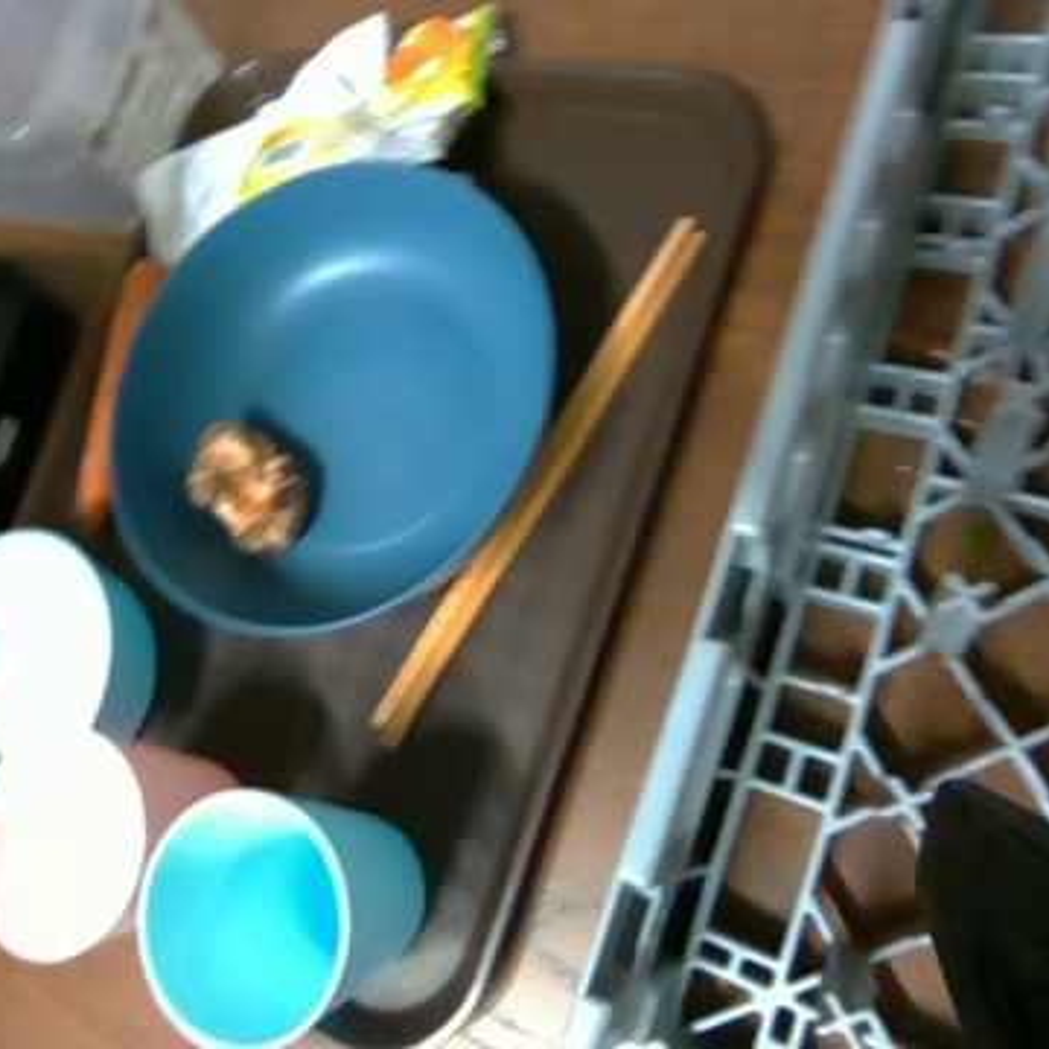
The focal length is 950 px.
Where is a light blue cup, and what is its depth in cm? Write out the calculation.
Location: (284, 878)
Opposite edges: (141, 919), (421, 919)
Size in the image = 421 - 141 = 280 px
True size ≈ 9.6 cm
Distance from the camera = focal length · true size / size in the image = 950 · 9.6 / 280 = 32.6 cm
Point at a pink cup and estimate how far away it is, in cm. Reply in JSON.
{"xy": [83, 799], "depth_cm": 32.8}
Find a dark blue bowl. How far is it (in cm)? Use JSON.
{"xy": [348, 324], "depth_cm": 43.2}
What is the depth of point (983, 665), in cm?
30.4
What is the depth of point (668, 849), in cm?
24.6
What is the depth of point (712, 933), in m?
0.304
